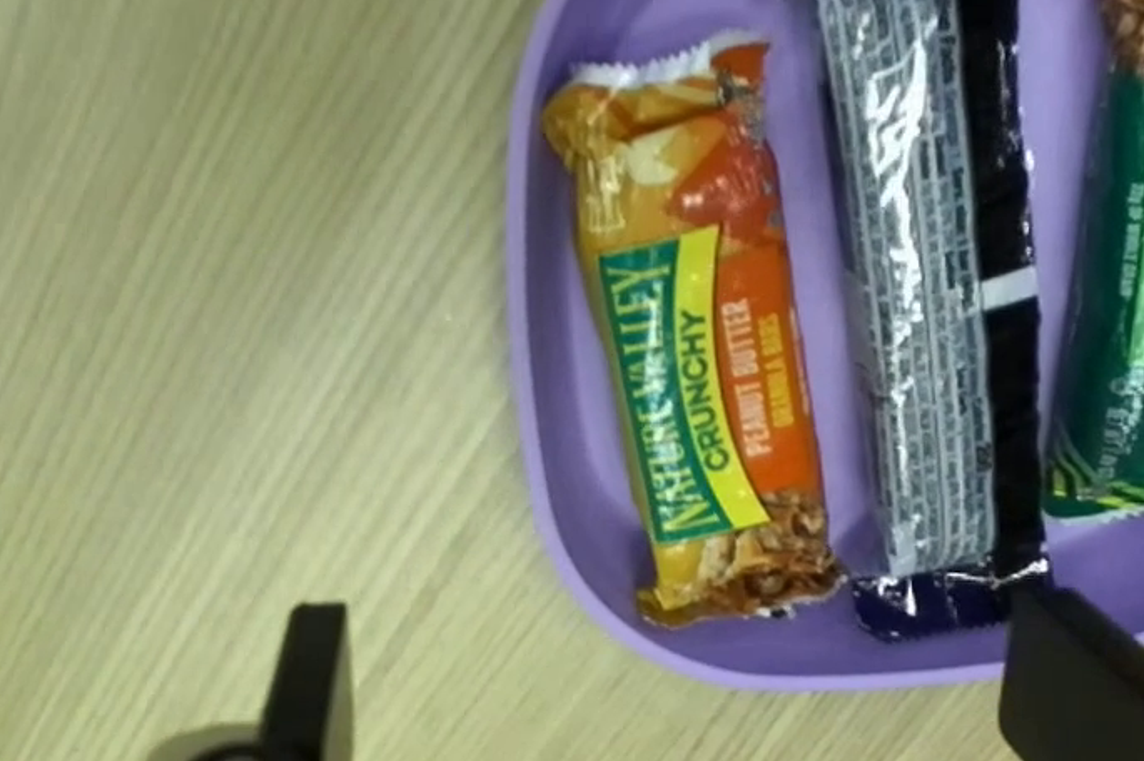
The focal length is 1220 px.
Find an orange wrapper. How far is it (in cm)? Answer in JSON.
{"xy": [650, 125], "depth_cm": 24.2}
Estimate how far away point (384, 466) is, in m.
0.290
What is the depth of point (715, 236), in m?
0.247
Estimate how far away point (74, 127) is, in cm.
25.6
